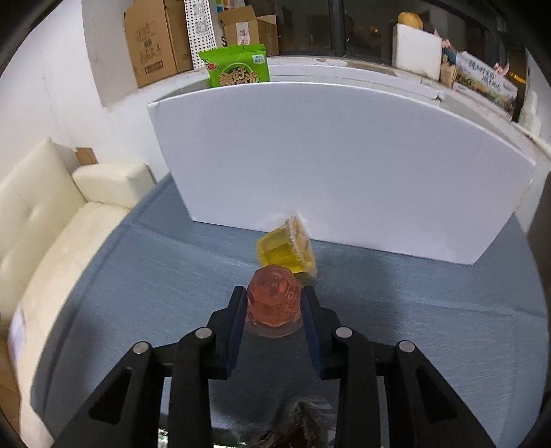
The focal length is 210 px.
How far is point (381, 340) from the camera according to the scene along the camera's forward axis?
0.370 ft

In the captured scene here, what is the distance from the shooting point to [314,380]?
0.103m

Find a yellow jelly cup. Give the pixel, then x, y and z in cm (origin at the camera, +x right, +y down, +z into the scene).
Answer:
(288,250), at (1.0, 0.7, 12.6)

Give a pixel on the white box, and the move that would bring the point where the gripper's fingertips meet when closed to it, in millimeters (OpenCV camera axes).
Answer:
(338, 165), offset (37, -78, -17)

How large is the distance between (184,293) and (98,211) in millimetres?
883

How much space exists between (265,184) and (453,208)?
132mm

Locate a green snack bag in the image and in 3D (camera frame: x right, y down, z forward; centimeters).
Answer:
(238, 71), at (-3.5, -17.6, 16.9)

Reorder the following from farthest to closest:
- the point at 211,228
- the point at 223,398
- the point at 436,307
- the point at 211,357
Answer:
the point at 211,228
the point at 436,307
the point at 223,398
the point at 211,357

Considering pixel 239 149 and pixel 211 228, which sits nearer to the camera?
pixel 239 149

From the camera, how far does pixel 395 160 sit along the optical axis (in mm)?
96

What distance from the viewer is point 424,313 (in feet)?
0.387

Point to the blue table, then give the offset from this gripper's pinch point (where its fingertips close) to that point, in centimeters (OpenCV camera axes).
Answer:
(138, 276), offset (-12.0, -0.3, 3.0)

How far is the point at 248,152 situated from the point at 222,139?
0.061 feet

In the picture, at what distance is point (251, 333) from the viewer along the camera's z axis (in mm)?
125

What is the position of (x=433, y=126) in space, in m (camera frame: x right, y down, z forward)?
(0.082, -0.057, 0.072)

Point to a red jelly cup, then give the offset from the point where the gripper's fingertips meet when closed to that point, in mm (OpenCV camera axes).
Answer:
(274, 301), offset (1, -2, -14)

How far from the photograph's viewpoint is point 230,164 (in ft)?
0.433

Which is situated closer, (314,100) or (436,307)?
(314,100)

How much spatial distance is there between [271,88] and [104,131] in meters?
0.843

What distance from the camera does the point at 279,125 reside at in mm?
102

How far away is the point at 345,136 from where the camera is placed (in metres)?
0.096

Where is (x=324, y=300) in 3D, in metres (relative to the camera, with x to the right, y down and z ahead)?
(0.036, 0.042, 0.137)
